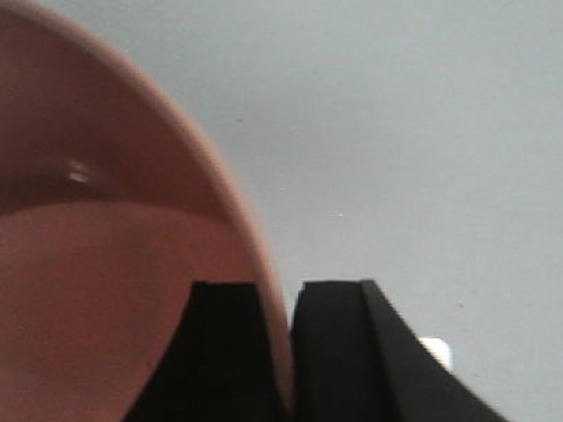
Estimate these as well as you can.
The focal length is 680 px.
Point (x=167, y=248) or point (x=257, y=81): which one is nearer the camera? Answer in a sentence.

Point (x=167, y=248) is closer to the camera.

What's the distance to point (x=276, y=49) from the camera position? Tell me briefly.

Maybe 259 millimetres.

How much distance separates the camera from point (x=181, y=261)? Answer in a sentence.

The depth is 166 millimetres.

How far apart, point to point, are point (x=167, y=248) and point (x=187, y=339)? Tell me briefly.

~73 millimetres

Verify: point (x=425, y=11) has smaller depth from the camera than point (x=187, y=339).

nope

